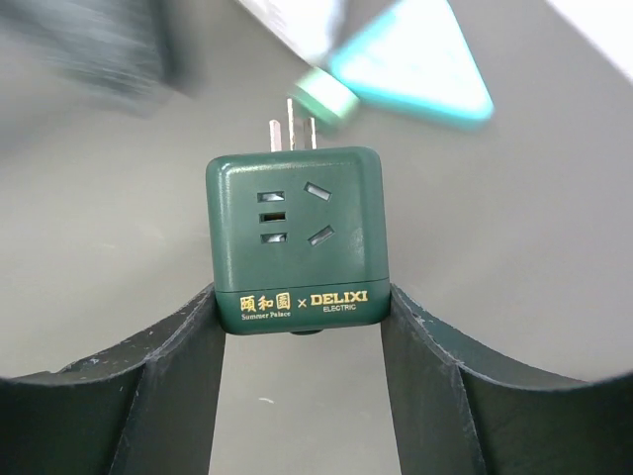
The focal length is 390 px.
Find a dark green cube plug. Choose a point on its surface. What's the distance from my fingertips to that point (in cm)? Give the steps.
Where the fingertips would meet: at (306, 293), depth ~ 14.9 cm
Dark green cube plug: at (298, 215), depth ~ 11.7 cm
Forward = object depth - fingertip depth = 11.7 - 14.9 = -3.2 cm
Right of the fingertips ~ -0.2 cm
Down from the fingertips ~ -2.8 cm
Straight-line distance = sqrt(forward**2 + right**2 + down**2) = sqrt((-3.2)**2 + (-0.2)**2 + (-2.8)**2) = 4.3 cm
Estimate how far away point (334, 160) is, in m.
0.117
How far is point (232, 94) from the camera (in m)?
0.401
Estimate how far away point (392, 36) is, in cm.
38.5
